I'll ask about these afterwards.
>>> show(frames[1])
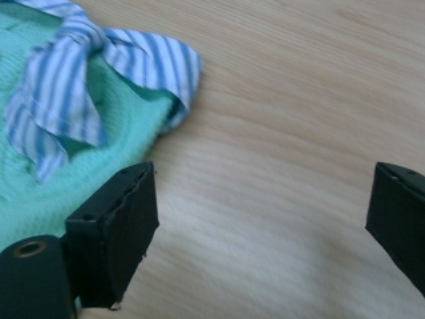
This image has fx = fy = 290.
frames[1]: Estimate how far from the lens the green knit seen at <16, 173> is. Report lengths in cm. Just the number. 14.2
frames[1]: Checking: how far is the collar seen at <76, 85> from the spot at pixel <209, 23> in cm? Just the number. 9.5
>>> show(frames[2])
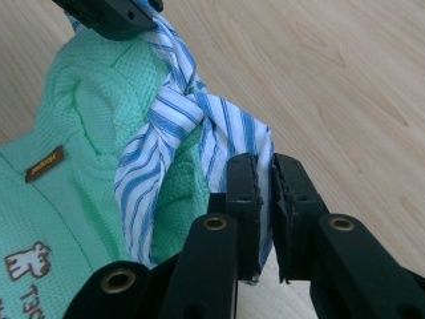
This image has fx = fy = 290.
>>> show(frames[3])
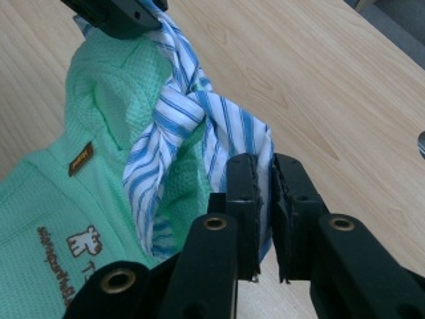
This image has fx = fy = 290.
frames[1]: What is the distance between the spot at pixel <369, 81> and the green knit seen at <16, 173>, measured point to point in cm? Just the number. 18.6
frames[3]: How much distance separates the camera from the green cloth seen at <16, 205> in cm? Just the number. 22.2
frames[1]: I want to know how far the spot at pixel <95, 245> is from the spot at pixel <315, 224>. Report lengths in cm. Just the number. 9.1
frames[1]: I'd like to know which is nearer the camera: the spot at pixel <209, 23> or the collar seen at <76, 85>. collar seen at <76, 85>
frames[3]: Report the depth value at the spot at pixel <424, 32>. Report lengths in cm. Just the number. 112.7
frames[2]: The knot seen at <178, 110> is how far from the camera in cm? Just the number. 9.8
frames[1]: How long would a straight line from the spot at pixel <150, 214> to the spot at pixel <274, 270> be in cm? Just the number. 5.7
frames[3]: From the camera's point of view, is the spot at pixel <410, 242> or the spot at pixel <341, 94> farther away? spot at pixel <341, 94>
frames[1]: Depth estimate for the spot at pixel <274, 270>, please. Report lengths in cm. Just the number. 11.4
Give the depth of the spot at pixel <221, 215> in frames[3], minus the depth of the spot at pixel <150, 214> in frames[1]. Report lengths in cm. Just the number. -2.2
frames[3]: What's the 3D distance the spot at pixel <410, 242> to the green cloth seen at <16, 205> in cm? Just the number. 31.6
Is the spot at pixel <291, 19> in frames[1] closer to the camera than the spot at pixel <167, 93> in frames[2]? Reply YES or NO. NO
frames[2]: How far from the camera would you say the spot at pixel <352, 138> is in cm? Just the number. 21.5
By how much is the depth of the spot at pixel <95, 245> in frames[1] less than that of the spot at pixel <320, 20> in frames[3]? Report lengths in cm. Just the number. 27.7
